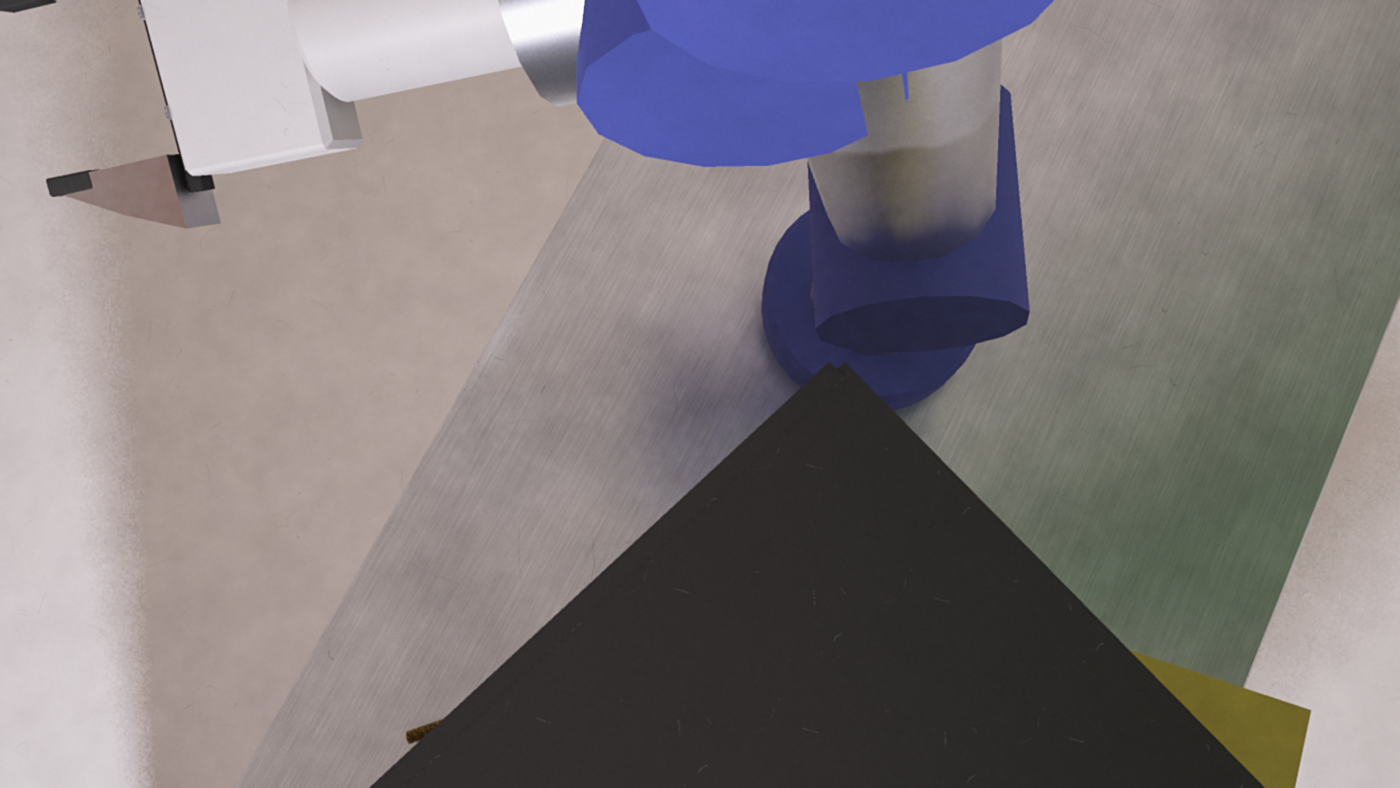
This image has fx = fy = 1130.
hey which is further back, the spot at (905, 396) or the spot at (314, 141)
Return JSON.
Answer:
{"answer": "spot at (905, 396)"}
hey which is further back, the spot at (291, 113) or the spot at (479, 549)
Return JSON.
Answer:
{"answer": "spot at (479, 549)"}
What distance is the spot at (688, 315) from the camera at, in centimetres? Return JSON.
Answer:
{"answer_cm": 71.7}
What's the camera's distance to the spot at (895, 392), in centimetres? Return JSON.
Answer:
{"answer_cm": 67.1}
